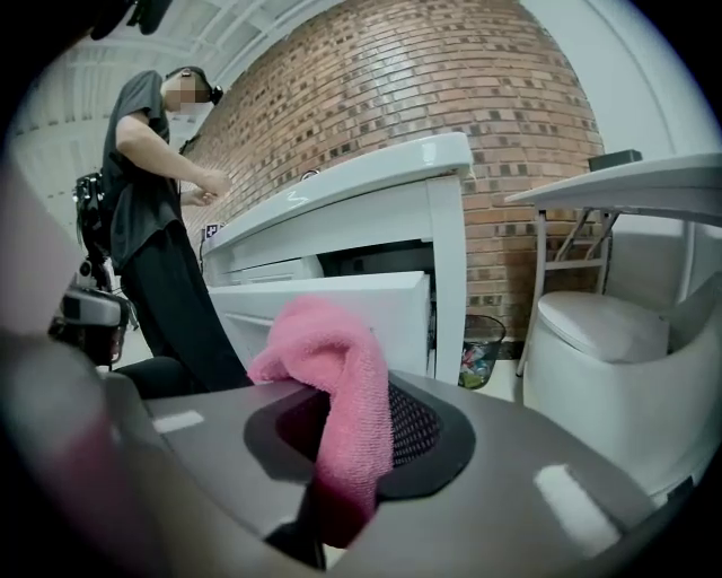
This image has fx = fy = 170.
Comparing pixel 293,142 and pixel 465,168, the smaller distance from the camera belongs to pixel 465,168.
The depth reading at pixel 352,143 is 665 mm.
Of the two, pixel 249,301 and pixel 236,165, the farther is pixel 236,165.
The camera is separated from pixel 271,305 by 141 mm.
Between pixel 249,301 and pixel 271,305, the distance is 33 mm.
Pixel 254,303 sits 149 mm from the camera.
